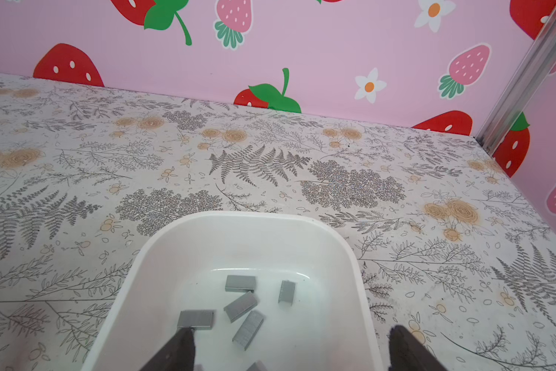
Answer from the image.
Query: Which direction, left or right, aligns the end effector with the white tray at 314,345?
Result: Looks like right.
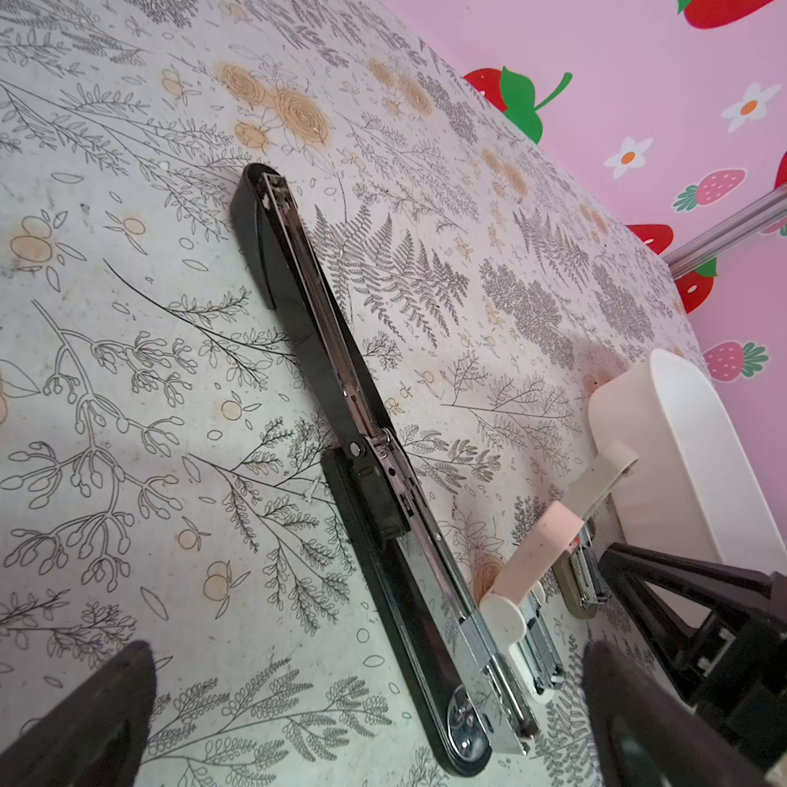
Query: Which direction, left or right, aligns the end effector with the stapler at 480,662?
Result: Looks like right.
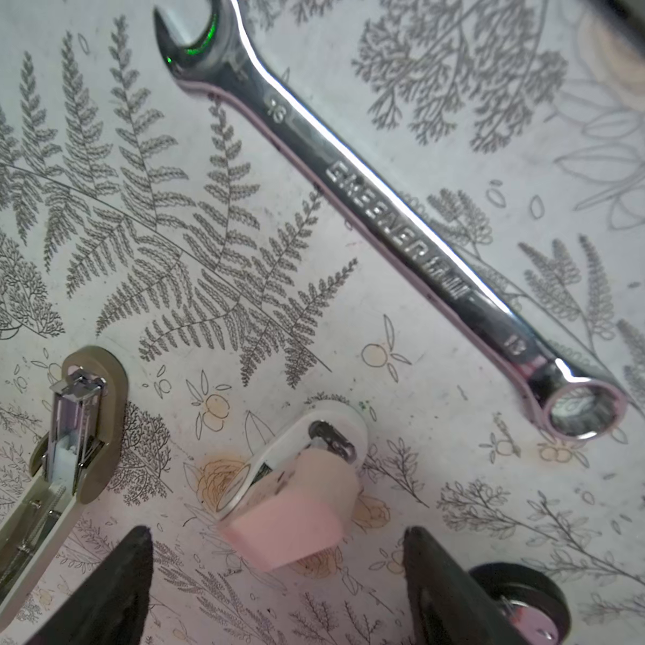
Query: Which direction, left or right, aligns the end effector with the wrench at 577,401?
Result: Looks like right.
